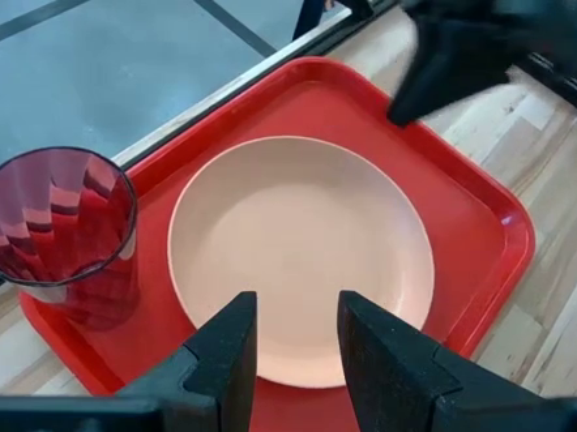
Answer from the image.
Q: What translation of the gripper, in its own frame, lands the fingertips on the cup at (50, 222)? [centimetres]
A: left 16 cm / down 3 cm / forward 18 cm
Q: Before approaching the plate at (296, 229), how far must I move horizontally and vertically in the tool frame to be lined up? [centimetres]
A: right 2 cm / down 8 cm
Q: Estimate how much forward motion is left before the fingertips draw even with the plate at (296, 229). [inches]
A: about 12 in
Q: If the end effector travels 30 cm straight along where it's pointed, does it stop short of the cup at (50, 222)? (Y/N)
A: N
